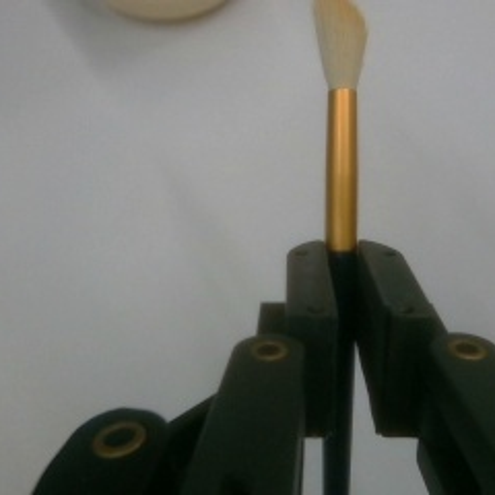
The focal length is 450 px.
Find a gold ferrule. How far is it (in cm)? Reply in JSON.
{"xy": [343, 97], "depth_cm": 8.4}
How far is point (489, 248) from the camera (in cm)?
21.4
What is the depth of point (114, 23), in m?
0.254
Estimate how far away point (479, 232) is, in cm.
21.7
